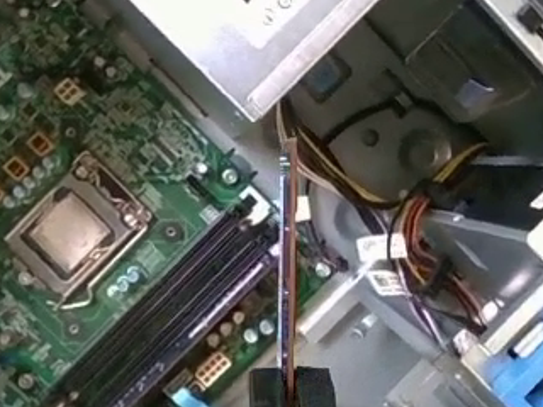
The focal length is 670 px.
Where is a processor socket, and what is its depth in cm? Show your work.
Location: (90, 219)
Edges: (38, 279), (123, 185)
Apparent size = sqrt((123 - 38)**2 + (279 - 185)**2) = 127 px
Real size ~ 6.8 cm
Distance = focal length * real size / apparent size = 670 * 6.8 / 127 = 35.9 cm
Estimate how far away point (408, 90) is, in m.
0.37
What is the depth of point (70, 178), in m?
0.35
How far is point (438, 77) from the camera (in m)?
0.22
